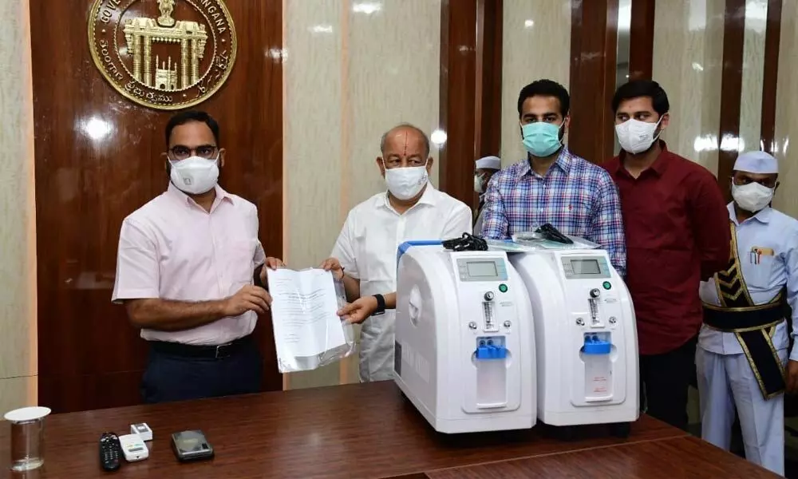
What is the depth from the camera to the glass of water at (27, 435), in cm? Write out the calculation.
Opposite edges: (27, 406), (27, 471)
Actual size parallel to the image plane ~ 13.7 cm
Apparent size = 471 - 406 = 65 px
Focal length ~ 630 px
Distance = focal length * actual size / apparent size = 630 * 13.7 / 65 = 132.8 cm
